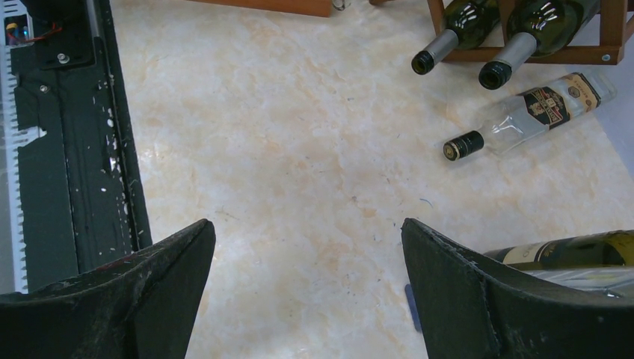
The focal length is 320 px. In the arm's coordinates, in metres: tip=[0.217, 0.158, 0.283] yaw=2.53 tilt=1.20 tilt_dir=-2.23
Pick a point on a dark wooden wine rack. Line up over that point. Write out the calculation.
Dark wooden wine rack: pixel (604, 54)
Going straight down, the gripper lands at: (283, 266)
Gap right in the picture: about 0.342 m
Gap up in the picture: about 0.224 m
Picture right, in the arm's axes = (cos(yaw), sin(yaw)) = (cos(2.53), sin(2.53)) = (-0.819, 0.574)
Picture up, in the arm's axes = (-sin(yaw), cos(yaw)) = (-0.574, -0.819)
Move = gap right * picture right + gap up * picture up = 0.342 * (-0.819, 0.574) + 0.224 * (-0.574, -0.819) = (-0.409, 0.013) m
Goal = tip + move = (0.217, 0.158) + (-0.409, 0.013) = (-0.192, 0.171) m
Length of the move = sqrt((-0.409)^2 + 0.013^2) = 0.409 m
Lined up already (within 0.02 m)? 0.409 >= 0.02, so no
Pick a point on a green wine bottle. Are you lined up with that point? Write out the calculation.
Green wine bottle: pixel (604, 250)
Going straight down, the gripper lands at: (283, 266)
Gap right in the picture: about 0.259 m
Gap up in the picture: about 0.005 m
Picture right, in the arm's axes = (cos(yaw), sin(yaw)) = (cos(2.53), sin(2.53)) = (-0.819, 0.574)
Picture up, in the arm's axes = (-sin(yaw), cos(yaw)) = (-0.574, -0.819)
Move = gap right * picture right + gap up * picture up = 0.259 * (-0.819, 0.574) + 0.005 * (-0.574, -0.819) = (-0.215, 0.145) m
Goal = tip + move = (0.217, 0.158) + (-0.215, 0.145) = (0.002, 0.303) m
Length of the move = sqrt((-0.215)^2 + 0.145^2) = 0.259 m
Lined up (within 0.02 m)? 0.259 >= 0.02, so no
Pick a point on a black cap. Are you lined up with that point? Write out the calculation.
Black cap: pixel (467, 143)
Going straight down, the gripper lands at: (283, 266)
Gap right in the picture: about 0.238 m
Gap up in the picture: about 0.160 m
Picture right, in the arm's axes = (cos(yaw), sin(yaw)) = (cos(2.53), sin(2.53)) = (-0.819, 0.574)
Picture up, in the arm's axes = (-sin(yaw), cos(yaw)) = (-0.574, -0.819)
Move = gap right * picture right + gap up * picture up = 0.238 * (-0.819, 0.574) + 0.160 * (-0.574, -0.819) = (-0.287, 0.006) m
Goal = tip + move = (0.217, 0.158) + (-0.287, 0.006) = (-0.070, 0.164) m
Length of the move = sqrt((-0.287)^2 + 0.006^2) = 0.287 m
Lined up (within 0.02 m)? 0.287 >= 0.02, so no
